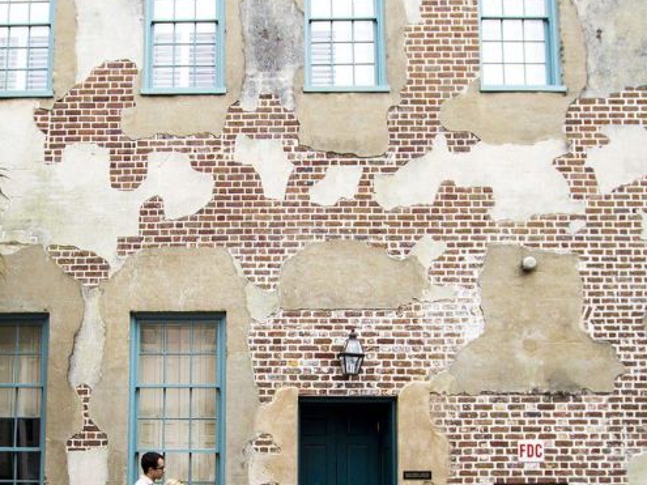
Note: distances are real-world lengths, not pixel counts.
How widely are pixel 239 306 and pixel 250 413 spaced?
48.6 inches

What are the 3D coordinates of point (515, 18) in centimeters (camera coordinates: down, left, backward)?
(-269, -230, -1077)

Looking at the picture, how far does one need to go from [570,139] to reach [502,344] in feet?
8.46

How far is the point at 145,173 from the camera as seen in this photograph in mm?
9989

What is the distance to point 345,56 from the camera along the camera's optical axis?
10.5m

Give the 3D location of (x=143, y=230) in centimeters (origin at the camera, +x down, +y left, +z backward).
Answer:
(-14, 212, -984)

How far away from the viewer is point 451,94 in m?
10.4

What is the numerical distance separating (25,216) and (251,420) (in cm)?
360

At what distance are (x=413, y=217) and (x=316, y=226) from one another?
1.14 meters

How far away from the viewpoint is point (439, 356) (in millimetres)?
9824

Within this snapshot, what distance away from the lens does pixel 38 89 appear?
10.2 m

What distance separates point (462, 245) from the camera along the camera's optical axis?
10084mm

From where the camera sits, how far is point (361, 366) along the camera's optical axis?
9.65 m

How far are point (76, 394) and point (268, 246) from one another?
2802mm

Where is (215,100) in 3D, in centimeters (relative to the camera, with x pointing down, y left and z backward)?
(-170, 131, -1019)

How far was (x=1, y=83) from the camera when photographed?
33.6 feet

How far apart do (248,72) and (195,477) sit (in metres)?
4.83

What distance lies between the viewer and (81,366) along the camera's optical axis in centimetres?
949
